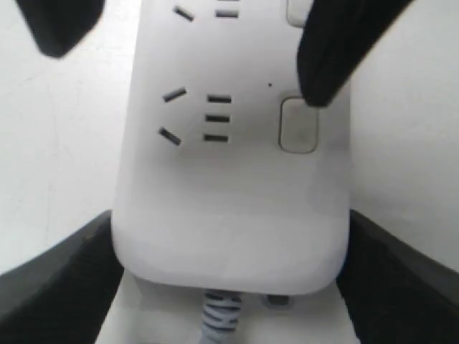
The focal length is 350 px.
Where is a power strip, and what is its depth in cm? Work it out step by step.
Location: (232, 202)
Edge pixels: (125, 133), (348, 153)
Apparent span = sqrt((348 - 125)**2 + (153 - 133)**2) = 224 px
True span ~ 6.7 cm
Depth = focal length * true span / apparent span = 350 * 6.7 / 224 = 10.5 cm
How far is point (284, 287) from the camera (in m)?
0.098
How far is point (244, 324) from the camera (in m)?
0.127
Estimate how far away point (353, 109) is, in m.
0.140
